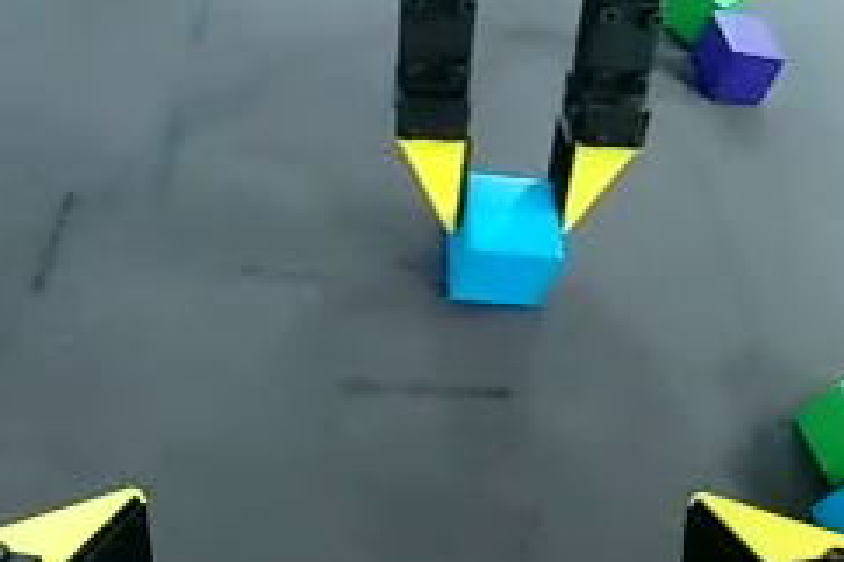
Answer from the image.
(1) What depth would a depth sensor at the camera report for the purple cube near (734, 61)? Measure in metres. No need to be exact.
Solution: 0.30
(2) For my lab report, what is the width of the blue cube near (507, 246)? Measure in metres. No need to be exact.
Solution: 0.03
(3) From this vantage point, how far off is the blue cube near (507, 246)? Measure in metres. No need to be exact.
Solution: 0.22
